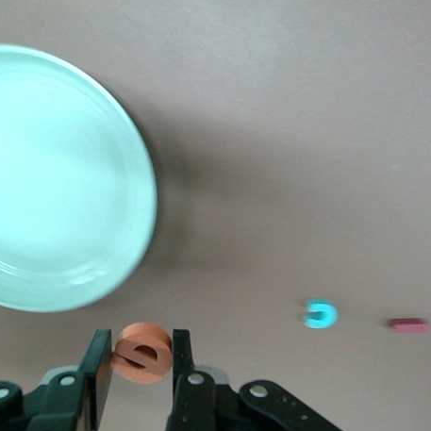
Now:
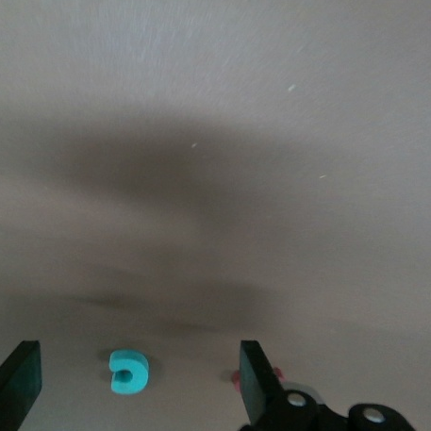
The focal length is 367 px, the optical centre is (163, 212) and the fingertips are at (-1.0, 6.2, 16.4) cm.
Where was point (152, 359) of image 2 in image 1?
[336, 306]
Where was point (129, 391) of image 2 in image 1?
[320, 326]
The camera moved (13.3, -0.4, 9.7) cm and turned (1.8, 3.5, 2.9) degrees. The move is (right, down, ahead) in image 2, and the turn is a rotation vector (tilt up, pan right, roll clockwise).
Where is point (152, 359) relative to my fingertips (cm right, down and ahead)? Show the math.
Match in image 1: (336, 306)
Lens distortion: small
Without the rotation = (336, 306) rotated by (-1.8, -3.5, -2.9) degrees = (315, 308)
Shift in x = 315 - 152 = 163 px
Pixels from centre = 315 - 163 = 152 px
Depth = (focal length * move right - pixels from centre * move ahead) / shift = (367 * 13.3 - 152 * 9.7) / 163 = (4881.1 - 1474.4) / 163 = 3406.7 / 163 = 20.9 cm
Right of the camera = (x - centre x) * depth / focal length = (152 - 163) * 20.9 / 367 = -0.6 cm
Down from the camera = (y - centre y) * depth / focal length = (359 - 212) * 20.9 / 367 = 8.4 cm
Offset = (right, down, depth) - fingertips = (-0.6, 8.4, 20.9) - (-1.0, 6.2, 16.4) = (0.4, 2.2, 4.5) cm
Between the fingers? no
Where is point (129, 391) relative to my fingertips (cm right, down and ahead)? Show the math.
Match in image 1: (320, 326)
Lens distortion: small
Without the rotation = (320, 326) rotated by (-1.8, -3.5, -2.9) degrees = (301, 328)
Shift in x = 301 - 129 = 172 px
Pixels from centre = 301 - 163 = 138 px
Depth = (focal length * move right - pixels from centre * move ahead) / shift = (367 * 13.3 - 138 * 9.7) / 172 = (4881.1 - 1338.6) / 172 = 3542.5 / 172 = 20.6 cm
Right of the camera ~ -1.9 cm
Down from the camera ~ 10.2 cm
Offset = (right, down, depth) - fingertips = (-1.9, 10.2, 20.6) - (-1.0, 6.2, 16.4) = (-0.9, 4.0, 4.2) cm
Between the fingers? no
